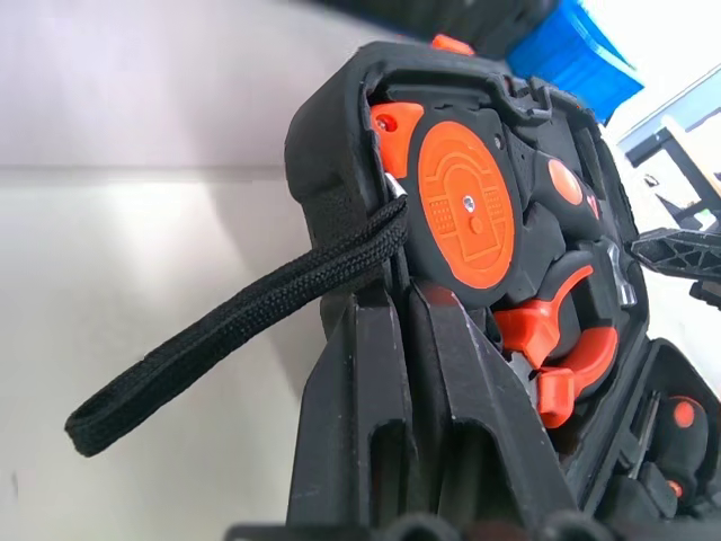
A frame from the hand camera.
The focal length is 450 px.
- Now find how far the orange tape measure located at (468, 215) is from pixel (198, 346). Measure in inches. Format: JSON
- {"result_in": 3.3}
- Which is closer to where the photo was taken from, pixel (656, 397) or the orange tape measure located at (468, 215)? Format: JSON
- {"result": "orange tape measure located at (468, 215)"}
- Tell me how far into the scene pixel (198, 346) sits, measured from the camera. Measure in inches. Format: JSON
- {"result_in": 2.8}
- Is pixel (521, 291) more remote from the camera than pixel (462, 356)? Format: JSON
- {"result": true}
- Estimate depth: pixel (442, 209). Measure in inches. Format: JSON
- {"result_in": 4.7}
- How far do you reckon pixel (245, 331) is from pixel (656, 397) (inches)? Format: JSON
- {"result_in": 9.1}
- Range to pixel (245, 331) (inches)? Format: JSON
- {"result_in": 2.9}
- In the actual world, pixel (462, 356) is how far from pixel (442, 209) (inches)? Format: JSON
- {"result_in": 2.4}
